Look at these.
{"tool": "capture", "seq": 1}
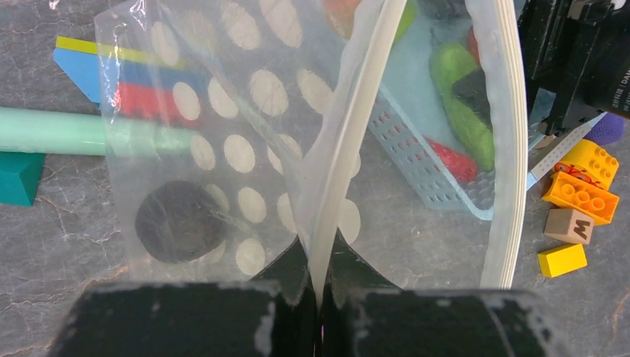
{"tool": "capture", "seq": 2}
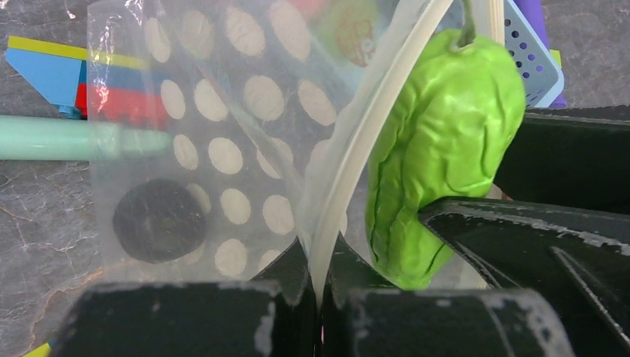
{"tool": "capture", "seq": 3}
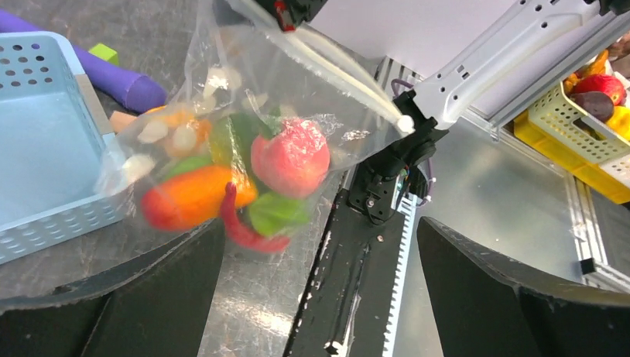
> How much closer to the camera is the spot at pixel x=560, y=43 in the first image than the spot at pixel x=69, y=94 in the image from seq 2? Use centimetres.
6.6 centimeters
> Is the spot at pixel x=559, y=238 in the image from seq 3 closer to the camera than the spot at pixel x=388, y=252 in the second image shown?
no
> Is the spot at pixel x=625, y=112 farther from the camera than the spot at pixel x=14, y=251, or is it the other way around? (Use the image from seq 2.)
the spot at pixel x=14, y=251
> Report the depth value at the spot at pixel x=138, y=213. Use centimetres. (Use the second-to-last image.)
27.8 centimeters
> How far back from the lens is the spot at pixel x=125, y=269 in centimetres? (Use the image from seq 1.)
28.4 centimeters
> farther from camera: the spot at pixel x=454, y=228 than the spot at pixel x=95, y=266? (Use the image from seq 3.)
yes
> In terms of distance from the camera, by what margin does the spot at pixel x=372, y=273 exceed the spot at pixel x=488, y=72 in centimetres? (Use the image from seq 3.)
8.1 centimeters
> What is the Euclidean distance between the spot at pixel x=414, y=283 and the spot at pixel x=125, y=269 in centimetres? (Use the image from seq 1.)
26.4 centimeters
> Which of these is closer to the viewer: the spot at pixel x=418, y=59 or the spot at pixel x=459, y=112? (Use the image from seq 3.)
the spot at pixel x=459, y=112
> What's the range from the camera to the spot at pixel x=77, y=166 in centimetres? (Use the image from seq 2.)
28.1 centimeters
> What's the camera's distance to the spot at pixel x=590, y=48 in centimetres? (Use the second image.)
47.5 centimeters
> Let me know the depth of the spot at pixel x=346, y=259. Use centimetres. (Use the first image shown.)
9.5 centimeters
